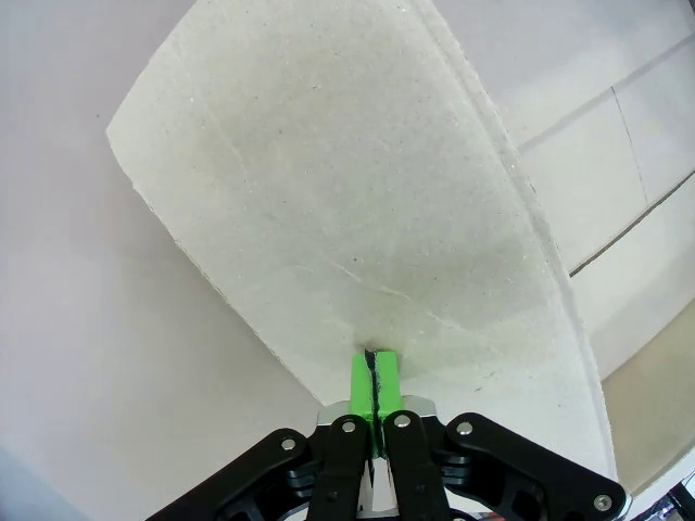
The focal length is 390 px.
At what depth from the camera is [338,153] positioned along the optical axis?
11.1 centimetres

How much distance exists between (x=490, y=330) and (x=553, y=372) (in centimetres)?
3.4

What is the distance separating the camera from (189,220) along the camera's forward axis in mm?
144

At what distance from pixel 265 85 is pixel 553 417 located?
0.551ft

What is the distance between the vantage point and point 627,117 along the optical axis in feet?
0.623

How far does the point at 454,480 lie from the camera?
0.096 meters

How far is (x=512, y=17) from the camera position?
0.165m

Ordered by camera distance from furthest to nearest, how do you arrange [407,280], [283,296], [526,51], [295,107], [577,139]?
[577,139]
[526,51]
[283,296]
[407,280]
[295,107]

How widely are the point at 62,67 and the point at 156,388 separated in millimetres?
211

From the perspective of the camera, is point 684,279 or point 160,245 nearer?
point 160,245

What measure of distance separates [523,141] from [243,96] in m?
0.153

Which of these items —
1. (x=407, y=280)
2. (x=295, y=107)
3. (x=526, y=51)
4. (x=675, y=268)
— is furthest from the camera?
(x=675, y=268)

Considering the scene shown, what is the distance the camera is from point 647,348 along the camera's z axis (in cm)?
26.0

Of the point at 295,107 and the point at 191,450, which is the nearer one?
the point at 295,107

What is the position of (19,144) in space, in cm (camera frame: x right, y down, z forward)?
(-19.3, -7.2, 16.6)

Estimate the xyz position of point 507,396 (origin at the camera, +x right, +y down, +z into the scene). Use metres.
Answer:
(0.065, 0.053, 0.143)

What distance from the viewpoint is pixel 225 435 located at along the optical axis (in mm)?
260

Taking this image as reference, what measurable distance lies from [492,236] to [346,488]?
79mm

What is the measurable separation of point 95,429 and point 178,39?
0.293 metres

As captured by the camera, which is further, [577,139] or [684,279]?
[684,279]

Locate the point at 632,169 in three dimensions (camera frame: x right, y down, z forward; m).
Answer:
(0.187, -0.063, 0.204)

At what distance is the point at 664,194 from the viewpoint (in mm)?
212

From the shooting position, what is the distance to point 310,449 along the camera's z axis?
0.098m
